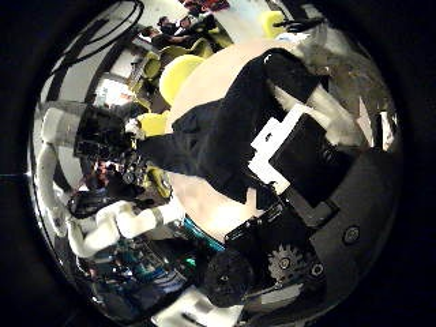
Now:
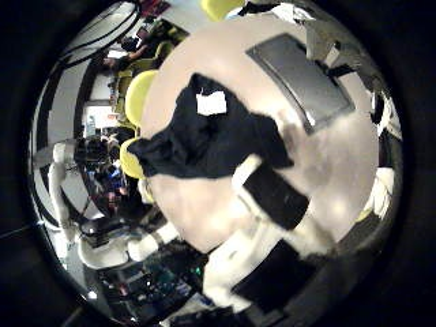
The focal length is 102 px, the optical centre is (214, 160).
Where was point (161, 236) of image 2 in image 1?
[162, 213]
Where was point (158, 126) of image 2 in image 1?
[203, 98]
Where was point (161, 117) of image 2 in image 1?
[209, 92]
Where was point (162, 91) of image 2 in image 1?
[215, 73]
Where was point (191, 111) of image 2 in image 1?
[255, 89]
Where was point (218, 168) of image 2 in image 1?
moved
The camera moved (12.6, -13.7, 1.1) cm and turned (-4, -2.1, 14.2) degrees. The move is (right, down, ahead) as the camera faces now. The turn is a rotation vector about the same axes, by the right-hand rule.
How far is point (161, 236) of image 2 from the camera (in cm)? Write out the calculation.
Match in image 1: (162, 213)
Lens distortion: too large to triangulate
Depth ≈ 44.2 cm
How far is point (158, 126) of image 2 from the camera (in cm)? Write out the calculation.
Match in image 1: (203, 98)
Lens distortion: too large to triangulate
Depth ≈ 37.8 cm
